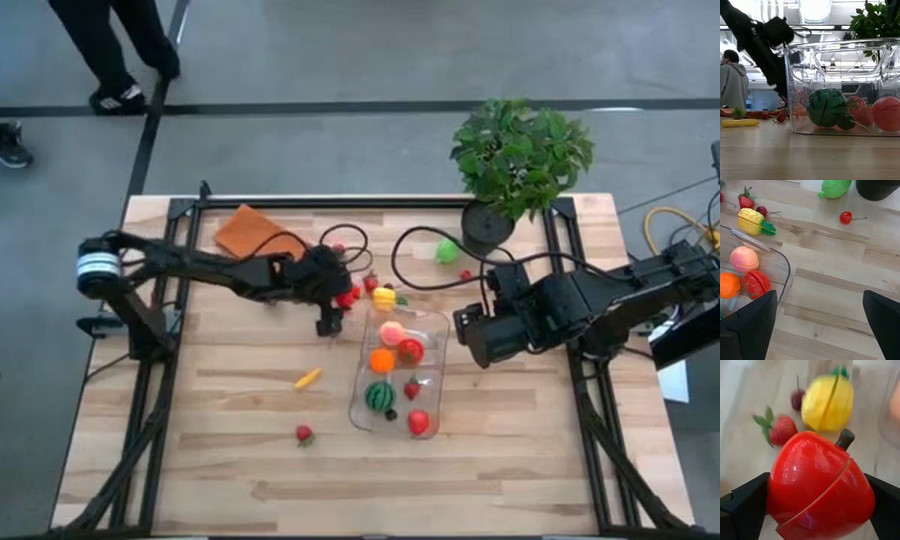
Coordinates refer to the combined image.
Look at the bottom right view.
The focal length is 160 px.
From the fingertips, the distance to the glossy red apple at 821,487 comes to 4.1 cm.
